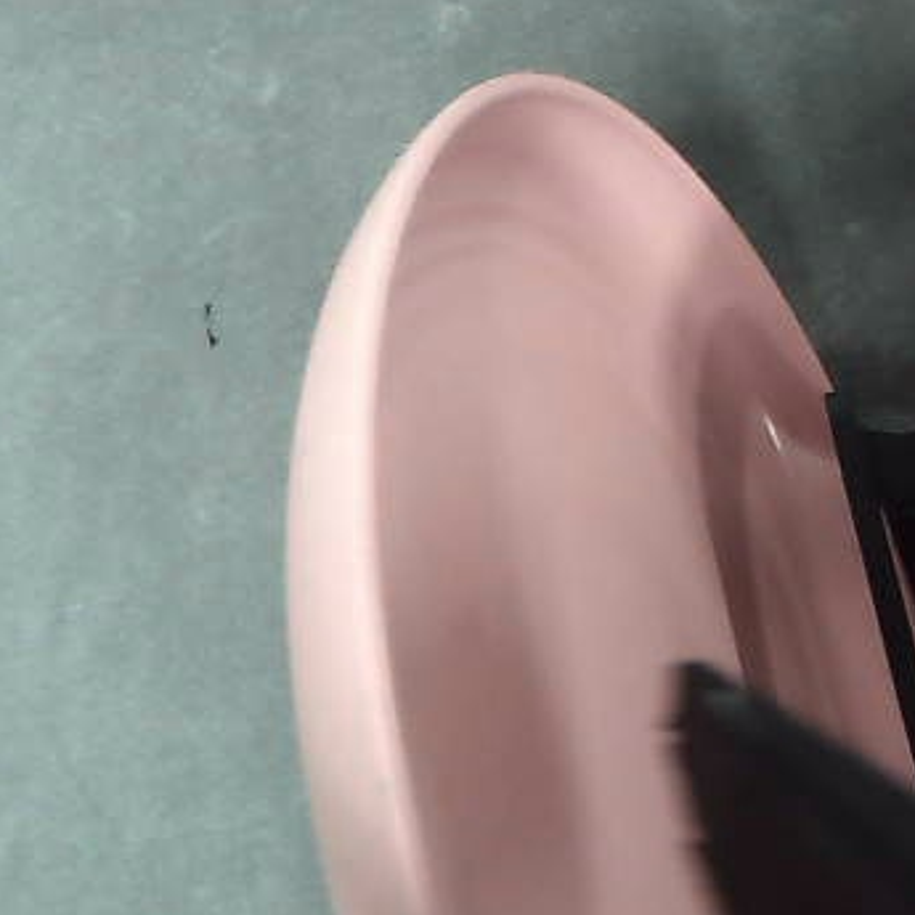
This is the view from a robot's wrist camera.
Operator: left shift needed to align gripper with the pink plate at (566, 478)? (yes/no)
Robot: no
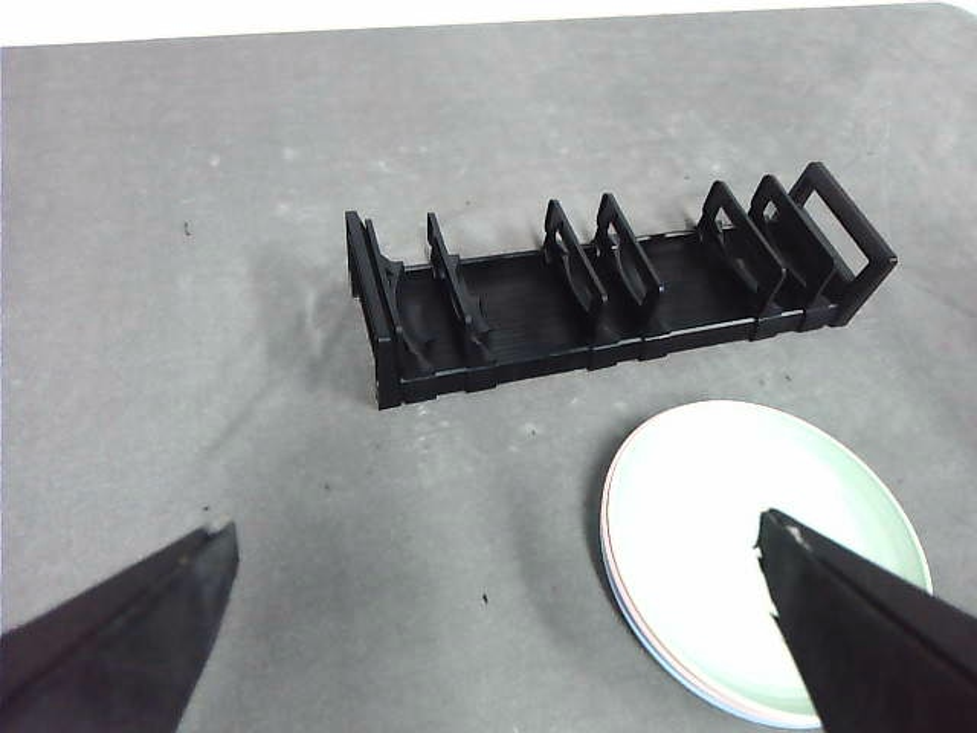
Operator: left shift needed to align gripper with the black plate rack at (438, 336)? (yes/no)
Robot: yes
